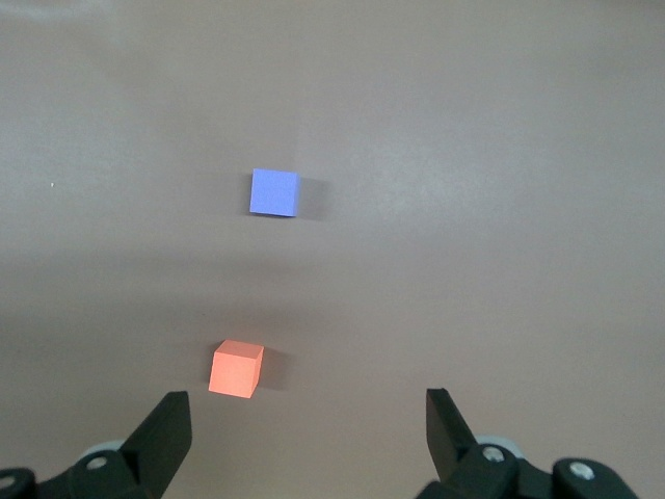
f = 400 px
how far away is point (648, 309) from the camera in this shot
1) 32.6 cm
2) 62.2 cm
Answer:
2
Point (137, 219) from point (585, 348), distance?
1) 73.1 cm
2) 314.1 cm
3) 651.4 cm
4) 151.5 cm
Answer:
1
need distance point (316, 454) to point (376, 446)
1) 10.0 cm
2) 17.5 cm
3) 5.7 cm
4) 3.3 cm
Answer:
1
Is point (316, 454) at less than 150 cm from the camera?
1) No
2) Yes
Answer:
2
How far into the scene is point (376, 446), counting from the camera?
1) 36.7 cm
2) 65.4 cm
Answer:
2
Report the point-to-point distance between point (648, 309) and point (551, 202).
1) 23.2 cm
2) 53.8 cm
3) 35.3 cm
Answer:
1
Where along the depth axis is point (551, 202), counting from the camera?
1) 39.3 cm
2) 25.5 cm
3) 60.7 cm
4) 16.5 cm
Answer:
3
